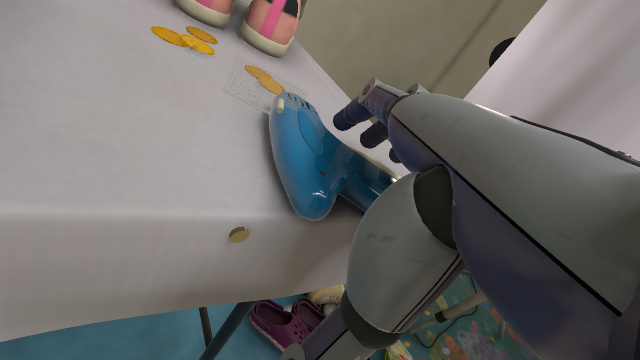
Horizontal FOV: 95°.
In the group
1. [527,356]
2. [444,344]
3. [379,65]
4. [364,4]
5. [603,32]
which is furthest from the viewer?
[379,65]

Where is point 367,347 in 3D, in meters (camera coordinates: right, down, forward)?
(0.016, 0.058, 0.102)

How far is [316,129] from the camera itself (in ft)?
0.648

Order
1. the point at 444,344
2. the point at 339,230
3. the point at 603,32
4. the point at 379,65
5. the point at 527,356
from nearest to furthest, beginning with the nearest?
the point at 339,230, the point at 603,32, the point at 444,344, the point at 527,356, the point at 379,65

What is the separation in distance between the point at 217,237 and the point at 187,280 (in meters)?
0.033

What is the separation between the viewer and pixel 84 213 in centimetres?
9.8

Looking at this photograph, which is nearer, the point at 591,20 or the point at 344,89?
the point at 591,20

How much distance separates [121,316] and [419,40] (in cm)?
208.7

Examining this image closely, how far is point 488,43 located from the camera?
1.929 metres

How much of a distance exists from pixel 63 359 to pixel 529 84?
45.30 inches

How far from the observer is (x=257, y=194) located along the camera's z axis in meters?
0.150

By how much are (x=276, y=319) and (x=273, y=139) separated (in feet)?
2.444

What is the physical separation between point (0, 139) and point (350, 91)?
191.7 centimetres

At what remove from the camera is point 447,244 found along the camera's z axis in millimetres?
79

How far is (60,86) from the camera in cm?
13.5

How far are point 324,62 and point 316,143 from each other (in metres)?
1.634

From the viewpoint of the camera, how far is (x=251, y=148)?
179 millimetres

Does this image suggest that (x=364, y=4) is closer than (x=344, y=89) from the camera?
Yes

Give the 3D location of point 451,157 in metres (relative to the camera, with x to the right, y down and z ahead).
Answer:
(0.035, -0.006, 0.079)

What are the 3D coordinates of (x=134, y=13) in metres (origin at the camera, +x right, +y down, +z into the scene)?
(-0.152, -0.136, 0.242)

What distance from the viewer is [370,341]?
9.9 centimetres

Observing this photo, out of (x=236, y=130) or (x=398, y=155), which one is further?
(x=236, y=130)

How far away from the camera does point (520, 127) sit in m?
0.073
